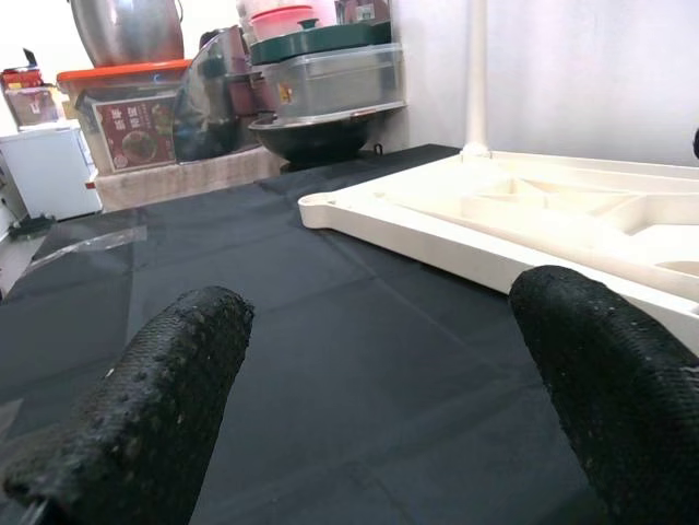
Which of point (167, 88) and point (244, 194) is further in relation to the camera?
point (167, 88)

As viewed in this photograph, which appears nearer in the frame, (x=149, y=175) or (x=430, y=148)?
(x=430, y=148)

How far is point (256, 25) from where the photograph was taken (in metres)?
1.438

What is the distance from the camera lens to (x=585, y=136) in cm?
71.7

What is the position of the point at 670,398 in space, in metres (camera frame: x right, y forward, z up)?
(0.042, 0.059, -0.019)

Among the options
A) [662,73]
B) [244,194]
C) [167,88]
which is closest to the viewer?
[662,73]

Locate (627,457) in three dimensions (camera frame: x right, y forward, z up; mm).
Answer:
(41, 67, -31)

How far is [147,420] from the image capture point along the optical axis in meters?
0.061

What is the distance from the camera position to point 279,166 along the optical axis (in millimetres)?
1307

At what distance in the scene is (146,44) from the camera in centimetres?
126.2

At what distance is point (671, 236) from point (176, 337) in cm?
50.2

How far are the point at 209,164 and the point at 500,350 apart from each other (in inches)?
46.88

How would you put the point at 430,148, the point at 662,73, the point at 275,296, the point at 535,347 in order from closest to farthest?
the point at 535,347
the point at 275,296
the point at 662,73
the point at 430,148

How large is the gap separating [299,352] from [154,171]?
1119mm

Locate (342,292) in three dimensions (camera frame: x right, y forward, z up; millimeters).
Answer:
(-13, 429, -36)

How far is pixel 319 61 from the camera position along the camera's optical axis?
1014 mm

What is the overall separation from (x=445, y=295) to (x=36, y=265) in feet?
1.849

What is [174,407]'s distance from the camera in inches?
2.64

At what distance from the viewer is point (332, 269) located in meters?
0.482

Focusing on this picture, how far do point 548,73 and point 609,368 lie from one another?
0.796m

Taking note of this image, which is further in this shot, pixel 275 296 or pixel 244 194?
pixel 244 194

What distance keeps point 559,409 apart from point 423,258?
377 mm

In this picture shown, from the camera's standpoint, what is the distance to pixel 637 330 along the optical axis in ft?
0.224
